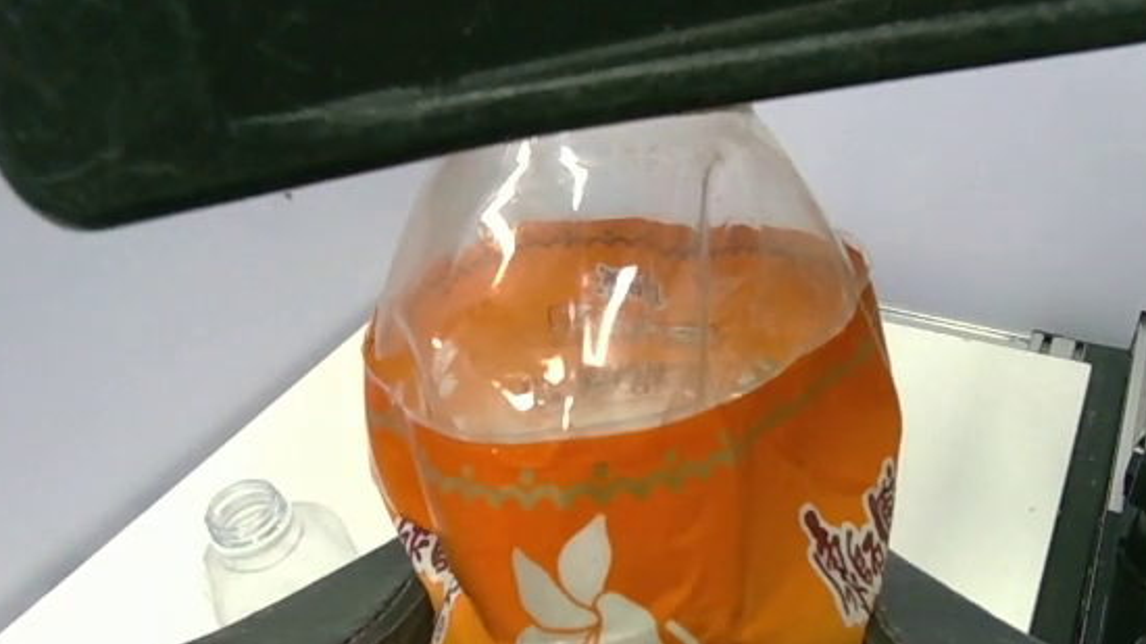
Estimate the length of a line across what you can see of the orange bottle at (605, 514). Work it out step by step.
True size ≈ 4.6 cm
Endpoints: (404, 543), (894, 473)
Apparent size = √((894 - 404)² + (543 - 473)²) = 495 px
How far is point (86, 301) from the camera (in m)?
0.683
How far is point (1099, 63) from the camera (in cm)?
73.0
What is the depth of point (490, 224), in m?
0.076
